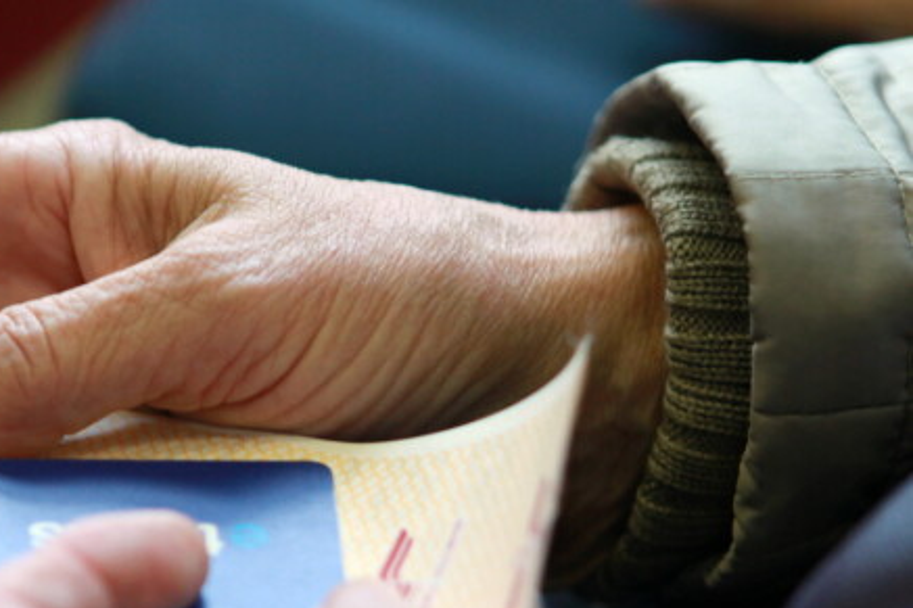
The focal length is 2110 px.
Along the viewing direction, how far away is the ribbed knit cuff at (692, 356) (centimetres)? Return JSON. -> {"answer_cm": 34.3}
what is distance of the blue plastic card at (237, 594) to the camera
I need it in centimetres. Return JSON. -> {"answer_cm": 29.3}
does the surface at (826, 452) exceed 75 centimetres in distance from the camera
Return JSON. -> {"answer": false}
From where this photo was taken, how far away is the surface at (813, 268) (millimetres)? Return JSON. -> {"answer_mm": 328}
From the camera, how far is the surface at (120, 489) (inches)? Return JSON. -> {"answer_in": 12.6}
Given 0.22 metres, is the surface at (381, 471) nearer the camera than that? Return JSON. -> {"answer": false}
